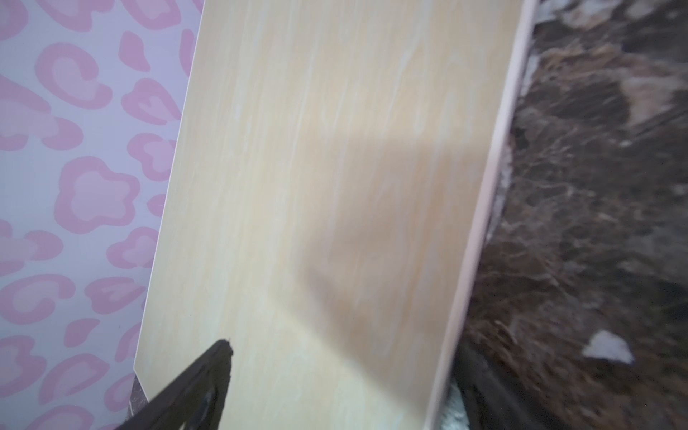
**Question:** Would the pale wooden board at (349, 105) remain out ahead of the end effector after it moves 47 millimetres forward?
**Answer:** yep

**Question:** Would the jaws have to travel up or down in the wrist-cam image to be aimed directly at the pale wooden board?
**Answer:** up

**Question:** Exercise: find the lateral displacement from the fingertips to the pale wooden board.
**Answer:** right: 3 millimetres

